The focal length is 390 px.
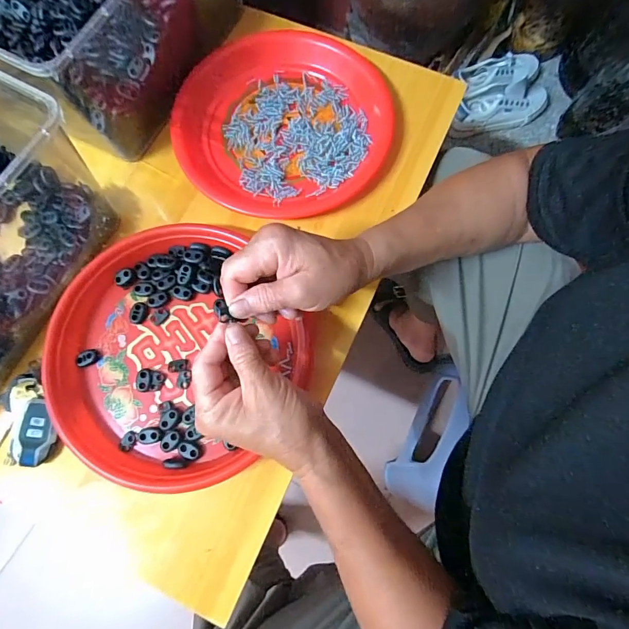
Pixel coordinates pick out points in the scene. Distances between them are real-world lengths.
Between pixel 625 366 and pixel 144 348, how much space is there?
15.25 inches

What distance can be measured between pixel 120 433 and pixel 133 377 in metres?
0.052

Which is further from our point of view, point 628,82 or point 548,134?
point 548,134

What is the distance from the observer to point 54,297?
0.377 meters

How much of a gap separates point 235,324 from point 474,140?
0.900m

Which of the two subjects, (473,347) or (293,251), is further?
(473,347)

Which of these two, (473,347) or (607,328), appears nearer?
(607,328)

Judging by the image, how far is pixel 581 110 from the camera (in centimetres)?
84.0

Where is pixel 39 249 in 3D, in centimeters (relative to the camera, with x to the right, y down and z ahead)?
(-27.9, -6.6, 39.3)

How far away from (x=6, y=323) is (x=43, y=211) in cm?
12.4

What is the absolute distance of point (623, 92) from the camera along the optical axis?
74.6 centimetres

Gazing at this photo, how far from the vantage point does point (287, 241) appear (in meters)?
0.264

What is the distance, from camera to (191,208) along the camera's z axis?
0.421 m

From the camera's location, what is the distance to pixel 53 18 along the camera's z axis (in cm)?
37.9

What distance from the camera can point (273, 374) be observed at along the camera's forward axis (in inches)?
10.37

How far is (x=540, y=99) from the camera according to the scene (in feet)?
2.994

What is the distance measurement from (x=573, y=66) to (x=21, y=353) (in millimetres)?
1272

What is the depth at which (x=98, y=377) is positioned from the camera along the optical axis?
0.371 meters

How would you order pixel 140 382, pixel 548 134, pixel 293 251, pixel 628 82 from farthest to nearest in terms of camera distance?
pixel 548 134 → pixel 628 82 → pixel 140 382 → pixel 293 251

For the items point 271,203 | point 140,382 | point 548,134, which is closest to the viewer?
point 140,382

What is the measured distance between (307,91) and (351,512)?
0.434m

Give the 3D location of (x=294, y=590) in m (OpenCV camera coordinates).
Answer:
(-0.023, 0.318, 0.446)

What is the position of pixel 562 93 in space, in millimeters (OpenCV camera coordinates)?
(628, -559, 978)
